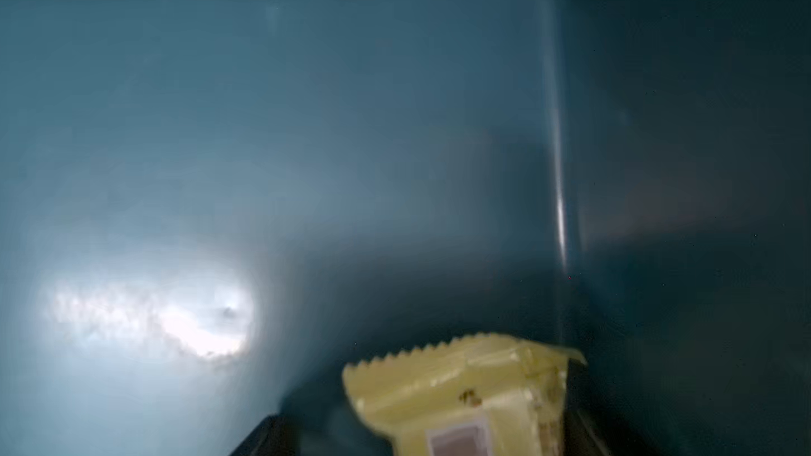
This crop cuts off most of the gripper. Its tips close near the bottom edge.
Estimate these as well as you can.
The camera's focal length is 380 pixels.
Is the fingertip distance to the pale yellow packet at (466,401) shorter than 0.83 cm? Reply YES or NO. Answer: NO
